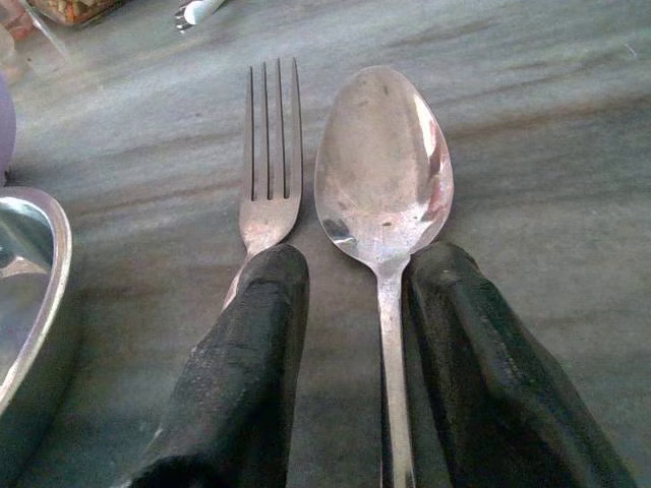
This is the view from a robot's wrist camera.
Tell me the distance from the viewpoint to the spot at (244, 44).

21.5 cm

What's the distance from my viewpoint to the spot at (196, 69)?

21.2 cm

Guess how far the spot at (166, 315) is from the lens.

12.0 cm

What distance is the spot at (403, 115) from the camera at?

12.7 cm

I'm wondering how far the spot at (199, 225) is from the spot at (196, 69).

11.4 cm

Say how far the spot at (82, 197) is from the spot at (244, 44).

11.3 cm

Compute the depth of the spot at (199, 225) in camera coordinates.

13.8 cm

